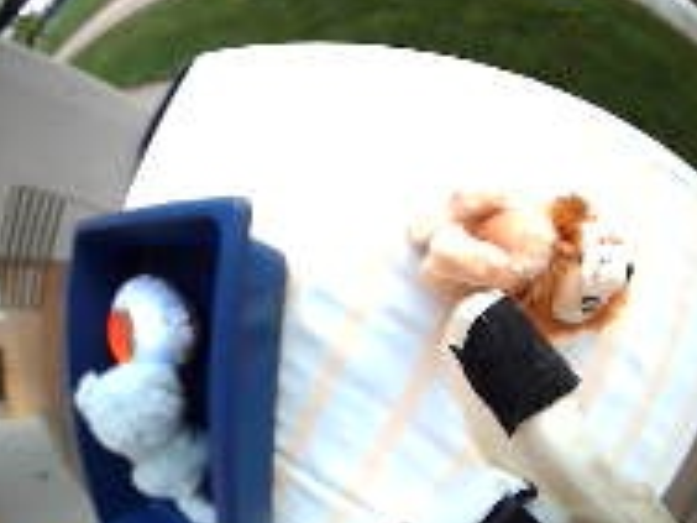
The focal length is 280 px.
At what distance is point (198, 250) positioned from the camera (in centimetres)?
27.0

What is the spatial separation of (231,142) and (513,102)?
27.8 centimetres

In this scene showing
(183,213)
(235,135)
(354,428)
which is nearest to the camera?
(183,213)

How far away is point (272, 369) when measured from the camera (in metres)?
0.211

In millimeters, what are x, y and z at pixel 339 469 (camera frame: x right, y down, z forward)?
(-7, 177, 201)

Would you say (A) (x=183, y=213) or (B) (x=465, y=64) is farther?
(B) (x=465, y=64)

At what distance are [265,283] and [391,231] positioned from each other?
10.4 cm

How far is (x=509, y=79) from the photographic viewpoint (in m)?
0.207

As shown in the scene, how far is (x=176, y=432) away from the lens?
0.191 m

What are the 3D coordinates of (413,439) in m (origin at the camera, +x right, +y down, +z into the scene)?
(0.052, 0.137, 0.189)

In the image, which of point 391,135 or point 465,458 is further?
point 391,135

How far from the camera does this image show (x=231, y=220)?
0.145 metres

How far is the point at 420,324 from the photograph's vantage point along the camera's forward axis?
0.203 meters

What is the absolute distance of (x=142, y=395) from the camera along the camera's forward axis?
169 millimetres

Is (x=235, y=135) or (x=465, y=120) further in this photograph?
(x=235, y=135)

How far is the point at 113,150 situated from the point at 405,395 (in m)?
1.547

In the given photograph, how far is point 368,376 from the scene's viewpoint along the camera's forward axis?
0.208 metres

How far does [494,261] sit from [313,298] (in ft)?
0.474

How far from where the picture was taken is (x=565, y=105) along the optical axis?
7.47 inches

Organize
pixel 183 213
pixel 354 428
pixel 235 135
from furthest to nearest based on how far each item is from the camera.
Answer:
pixel 235 135 → pixel 354 428 → pixel 183 213

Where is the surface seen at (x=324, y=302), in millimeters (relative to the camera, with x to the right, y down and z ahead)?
(-20, 33, 228)

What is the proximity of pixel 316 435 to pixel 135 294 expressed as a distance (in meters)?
0.210

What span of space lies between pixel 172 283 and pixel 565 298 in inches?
13.62
